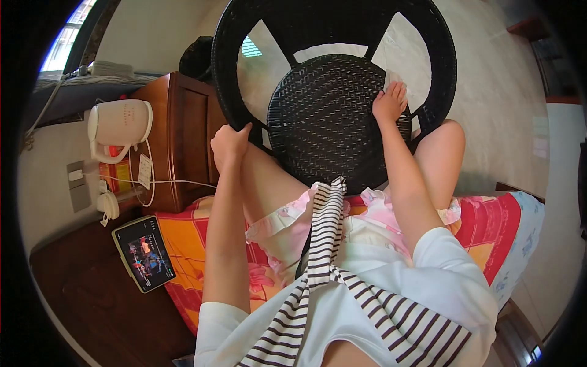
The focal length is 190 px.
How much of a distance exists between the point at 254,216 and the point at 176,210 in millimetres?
325

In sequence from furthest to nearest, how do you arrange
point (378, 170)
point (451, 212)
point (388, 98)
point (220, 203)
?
point (378, 170) → point (388, 98) → point (451, 212) → point (220, 203)

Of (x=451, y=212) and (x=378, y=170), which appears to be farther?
(x=378, y=170)

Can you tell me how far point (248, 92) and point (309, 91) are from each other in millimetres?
565

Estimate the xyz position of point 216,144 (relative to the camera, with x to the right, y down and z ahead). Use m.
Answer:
(-0.201, -0.093, 0.387)

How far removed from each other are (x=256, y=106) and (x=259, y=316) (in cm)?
92.4

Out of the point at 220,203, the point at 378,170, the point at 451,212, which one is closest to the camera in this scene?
the point at 220,203

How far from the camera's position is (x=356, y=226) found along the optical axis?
0.38 m

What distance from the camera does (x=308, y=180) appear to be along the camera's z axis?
54.3cm

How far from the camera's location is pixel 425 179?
0.36m

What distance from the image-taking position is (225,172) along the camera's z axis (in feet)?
1.13

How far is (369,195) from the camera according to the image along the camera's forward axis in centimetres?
46.2

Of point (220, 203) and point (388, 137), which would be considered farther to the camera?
point (388, 137)

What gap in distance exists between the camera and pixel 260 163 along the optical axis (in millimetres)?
428

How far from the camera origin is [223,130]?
382mm

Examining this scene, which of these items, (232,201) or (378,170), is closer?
(232,201)

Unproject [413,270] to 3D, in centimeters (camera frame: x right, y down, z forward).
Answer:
(13.3, 10.5, 18.7)

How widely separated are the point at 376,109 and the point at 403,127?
12.8 cm

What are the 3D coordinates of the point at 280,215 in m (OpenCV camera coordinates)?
(-0.052, 0.064, 0.393)

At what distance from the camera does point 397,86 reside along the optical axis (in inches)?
17.60

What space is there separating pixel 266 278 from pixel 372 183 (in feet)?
1.45

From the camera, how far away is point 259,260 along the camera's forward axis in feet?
1.72

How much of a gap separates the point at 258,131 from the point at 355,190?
321 millimetres
